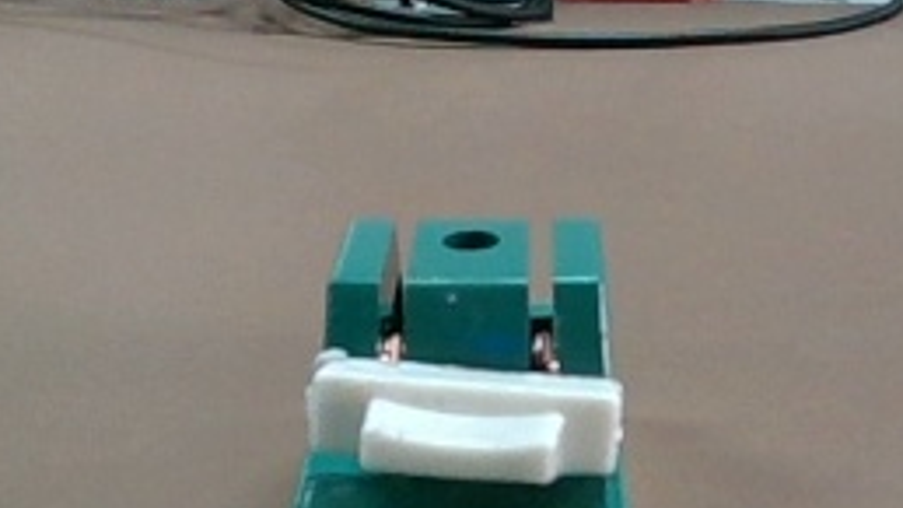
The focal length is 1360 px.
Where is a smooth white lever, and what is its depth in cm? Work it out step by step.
Pixel: (470, 418)
Edges: (310, 407), (620, 439)
Span in the image = sqrt((620 - 310)^2 + (439 - 407)^2) = 312 px
True span ≈ 3.9 cm
Depth = focal length * true span / span in the image = 1360 * 3.9 / 312 = 17.0 cm
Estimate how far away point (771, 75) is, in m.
0.517
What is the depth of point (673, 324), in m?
0.304
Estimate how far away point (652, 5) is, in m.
0.639
